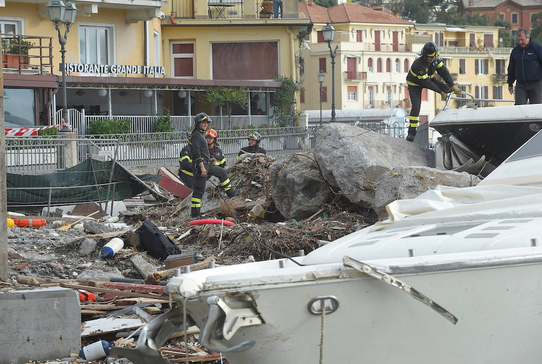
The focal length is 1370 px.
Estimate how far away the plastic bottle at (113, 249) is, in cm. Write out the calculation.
Opposite edges: (100, 257), (122, 239)
Actual size ≈ 35.0 cm
Size in the image = √((122 − 100)² + (257 − 239)²) = 28 px
Depth = focal length × actual size / size in the image = 1370 × 35.0 / 28 = 1712.5 cm
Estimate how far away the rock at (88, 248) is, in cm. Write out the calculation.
Opposite edges: (79, 246), (96, 246)
Actual size ≈ 23.2 cm
Size in the image = 96 − 79 = 17 px
Depth = focal length × actual size / size in the image = 1370 × 23.2 / 17 = 1869.6 cm
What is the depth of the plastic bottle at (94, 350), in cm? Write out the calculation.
Opposite edges: (79, 354), (113, 346)
Actual size ≈ 26.1 cm
Size in the image = √((113 − 79)² + (354 − 346)²) = 35 px
Depth = focal length × actual size / size in the image = 1370 × 26.1 / 35 = 1021.6 cm
